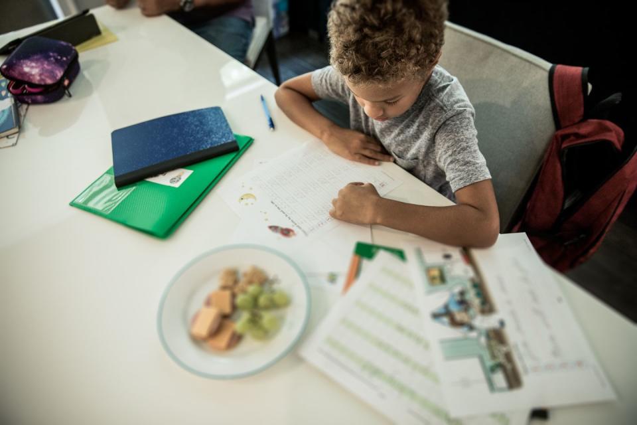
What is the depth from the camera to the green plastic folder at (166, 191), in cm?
75.4
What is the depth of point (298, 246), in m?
0.669
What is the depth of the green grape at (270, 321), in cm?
53.6
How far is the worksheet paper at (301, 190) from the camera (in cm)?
77.1
